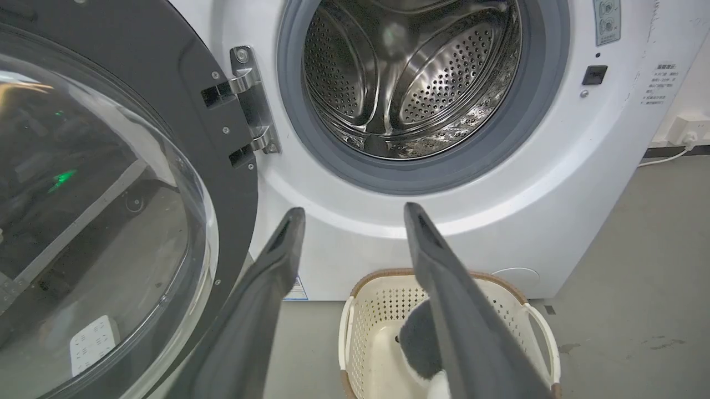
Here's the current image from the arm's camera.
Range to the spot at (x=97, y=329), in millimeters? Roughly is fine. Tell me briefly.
The spot at (x=97, y=329) sits 268 millimetres from the camera.
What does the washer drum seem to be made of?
Shiny metal
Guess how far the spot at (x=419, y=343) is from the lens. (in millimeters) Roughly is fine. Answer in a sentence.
Relative to the camera, the spot at (x=419, y=343) sits at a depth of 440 millimetres.
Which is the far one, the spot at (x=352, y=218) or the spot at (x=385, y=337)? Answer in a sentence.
In terms of distance to the camera, between the spot at (x=352, y=218) and the spot at (x=385, y=337) the larger belongs to the spot at (x=385, y=337).
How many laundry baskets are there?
There is one laundry basket.
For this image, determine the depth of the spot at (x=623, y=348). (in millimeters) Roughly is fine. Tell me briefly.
The spot at (x=623, y=348) is at a depth of 481 millimetres.
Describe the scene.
A white front-loading washing machine stands with its round door open to the left, showing an empty-looking metal drum. Below it on the grey floor is a cream basket with a dark grey item and something white inside. Two dark gripper fingers reach in from the bottom of the view.
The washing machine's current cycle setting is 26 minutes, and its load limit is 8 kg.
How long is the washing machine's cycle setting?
26 minutes
